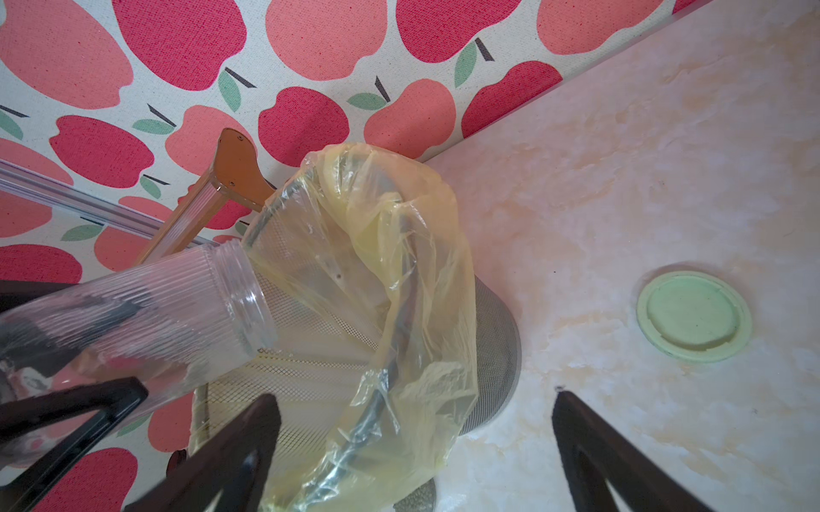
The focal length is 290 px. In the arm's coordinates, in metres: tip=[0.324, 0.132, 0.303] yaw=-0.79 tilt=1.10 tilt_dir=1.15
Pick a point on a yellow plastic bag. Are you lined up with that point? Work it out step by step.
Yellow plastic bag: pixel (377, 239)
Spot straight below the gripper: (573, 419)
Gap right in the image ~ -0.049 m
Gap up in the image ~ 0.092 m
Image right, in the arm's axes = (cos(yaw), sin(yaw)) = (cos(-0.79), sin(-0.79)) = (0.704, -0.710)
Image up, in the arm's axes = (-sin(yaw), cos(yaw)) = (0.710, 0.704)
Move = gap right * image right + gap up * image up = -0.049 * (0.704, -0.710) + 0.092 * (0.710, 0.704) = (0.031, 0.100) m
Goal = tip + move = (0.324, 0.132) + (0.031, 0.100) = (0.355, 0.232) m
Distance to move = sqrt(0.031**2 + 0.100**2) = 0.105 m
Lined up (within 0.02 m)? 0.105 >= 0.02, so no
